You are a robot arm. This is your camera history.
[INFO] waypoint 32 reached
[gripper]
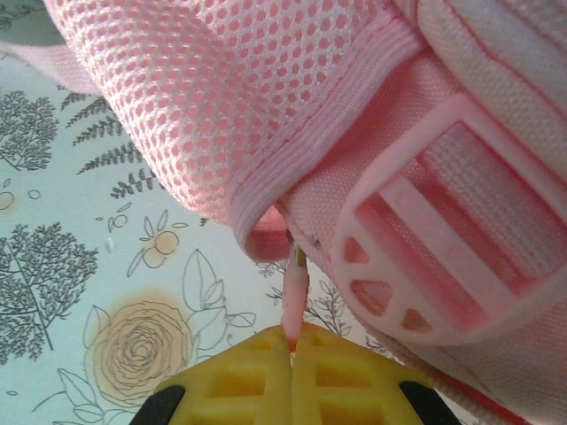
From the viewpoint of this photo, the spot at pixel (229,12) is 6.9cm away.
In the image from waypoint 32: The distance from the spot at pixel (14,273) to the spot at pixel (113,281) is 4.3cm.
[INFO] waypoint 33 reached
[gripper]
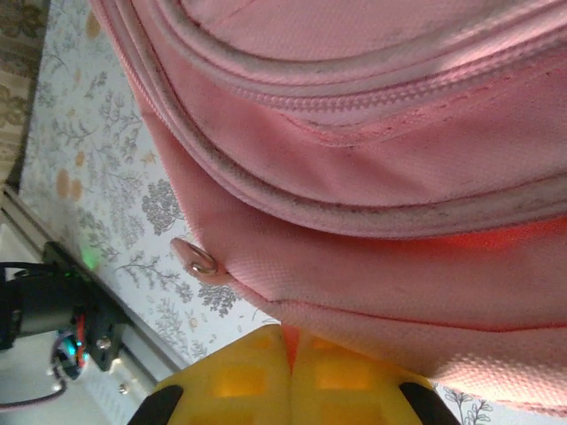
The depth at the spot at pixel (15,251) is 54.3cm.
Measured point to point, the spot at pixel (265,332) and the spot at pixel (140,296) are 29.4cm apart.
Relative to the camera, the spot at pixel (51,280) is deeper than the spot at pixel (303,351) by 29.7cm.
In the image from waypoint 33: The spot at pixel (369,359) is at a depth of 7.1cm.
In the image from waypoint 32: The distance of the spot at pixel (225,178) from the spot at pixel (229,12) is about 3.3cm.
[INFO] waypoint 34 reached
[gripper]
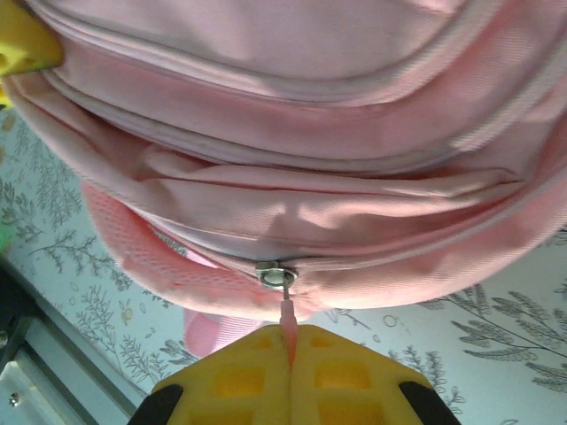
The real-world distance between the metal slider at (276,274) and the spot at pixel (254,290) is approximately 2.3cm.
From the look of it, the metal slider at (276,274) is 12.0cm from the camera.
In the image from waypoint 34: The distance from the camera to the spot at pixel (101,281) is 26.8cm.
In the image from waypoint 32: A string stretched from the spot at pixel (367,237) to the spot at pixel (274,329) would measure 4.1cm.
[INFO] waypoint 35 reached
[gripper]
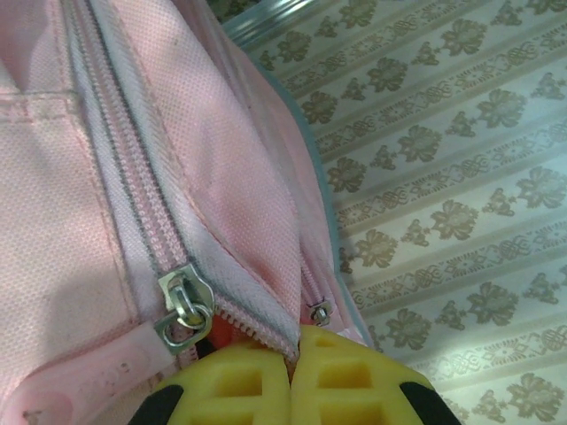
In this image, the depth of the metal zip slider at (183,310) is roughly 7.2cm.
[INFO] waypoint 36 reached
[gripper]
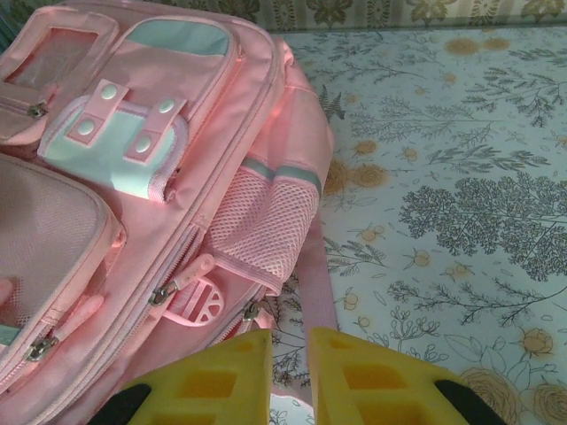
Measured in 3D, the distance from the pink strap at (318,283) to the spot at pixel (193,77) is 18.9cm.
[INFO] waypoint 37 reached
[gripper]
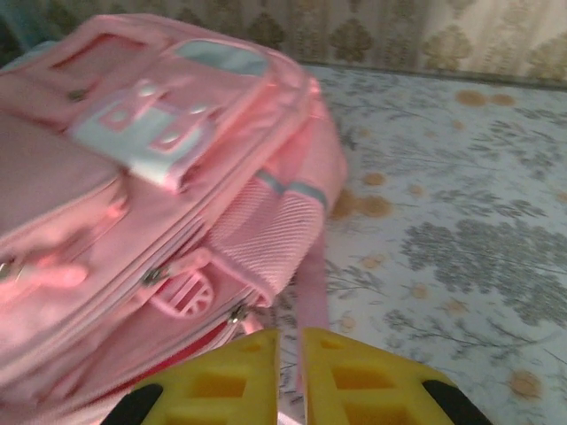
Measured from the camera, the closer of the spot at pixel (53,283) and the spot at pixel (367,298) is the spot at pixel (53,283).
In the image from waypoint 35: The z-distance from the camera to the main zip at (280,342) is 7.5cm.
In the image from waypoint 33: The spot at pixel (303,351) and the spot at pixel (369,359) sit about 1.4cm from each other.
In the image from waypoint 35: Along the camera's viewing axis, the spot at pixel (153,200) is 7.7cm out.
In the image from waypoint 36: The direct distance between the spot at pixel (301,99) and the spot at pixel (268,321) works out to 18.0cm.
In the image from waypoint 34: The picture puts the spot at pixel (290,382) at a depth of 6.3cm.
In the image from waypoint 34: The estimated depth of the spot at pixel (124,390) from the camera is 24.1cm.
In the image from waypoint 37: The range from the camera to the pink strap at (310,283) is 30.2cm.
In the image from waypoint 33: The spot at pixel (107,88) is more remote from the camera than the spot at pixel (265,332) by 30.1cm.
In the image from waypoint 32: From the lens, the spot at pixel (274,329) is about 8.7cm away.
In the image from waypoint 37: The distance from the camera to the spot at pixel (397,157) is 39.8cm.
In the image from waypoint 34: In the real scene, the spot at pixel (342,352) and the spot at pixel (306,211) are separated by 5.6cm, point to point.
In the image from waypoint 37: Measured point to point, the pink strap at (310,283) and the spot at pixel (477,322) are 13.7cm apart.
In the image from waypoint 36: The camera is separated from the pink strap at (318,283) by 28.4cm.
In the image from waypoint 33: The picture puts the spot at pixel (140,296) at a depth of 34.0cm.
